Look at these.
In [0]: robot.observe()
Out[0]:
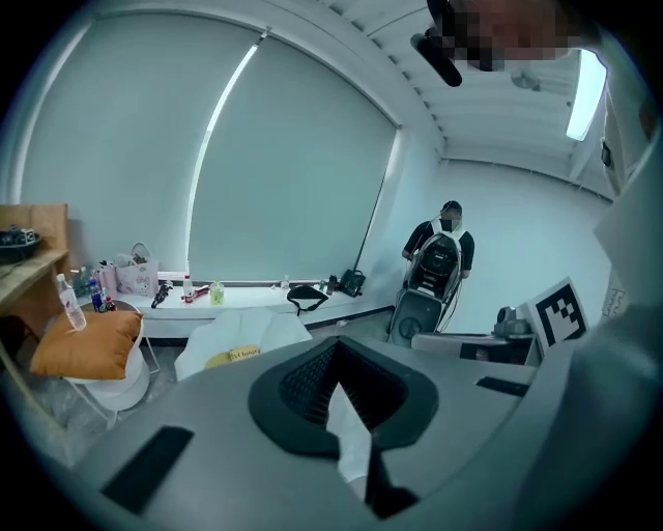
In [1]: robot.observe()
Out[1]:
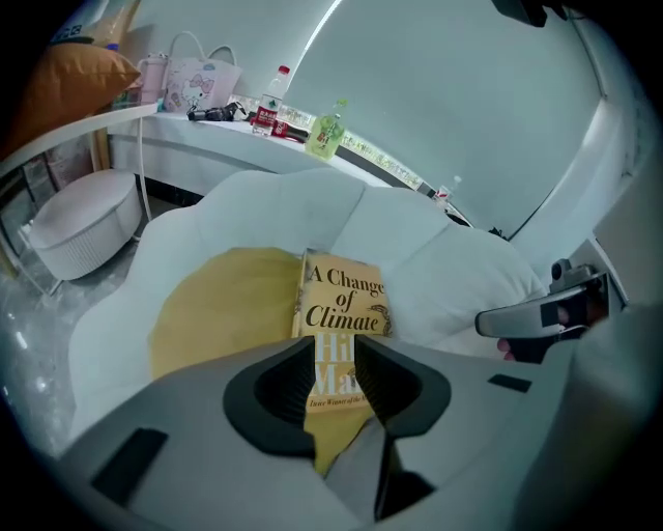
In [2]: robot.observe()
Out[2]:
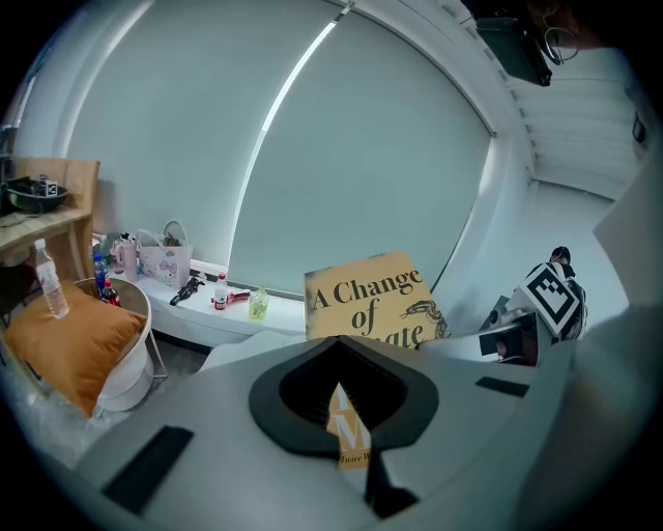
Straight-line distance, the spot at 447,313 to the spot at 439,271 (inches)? 16.6 in
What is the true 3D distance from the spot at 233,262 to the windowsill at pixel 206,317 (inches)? 12.9 in
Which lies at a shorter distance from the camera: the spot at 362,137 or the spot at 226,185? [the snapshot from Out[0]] the spot at 226,185
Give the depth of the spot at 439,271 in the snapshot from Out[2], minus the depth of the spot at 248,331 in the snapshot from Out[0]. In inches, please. 15.7 in
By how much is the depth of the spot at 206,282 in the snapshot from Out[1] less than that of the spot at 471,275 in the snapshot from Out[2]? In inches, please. 37.5 in
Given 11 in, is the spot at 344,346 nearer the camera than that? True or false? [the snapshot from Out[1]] true
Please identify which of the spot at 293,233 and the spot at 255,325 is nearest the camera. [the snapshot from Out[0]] the spot at 255,325
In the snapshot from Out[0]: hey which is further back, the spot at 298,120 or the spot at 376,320 the spot at 376,320
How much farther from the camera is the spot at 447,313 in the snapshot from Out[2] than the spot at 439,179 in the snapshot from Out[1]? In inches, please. 26.7 in
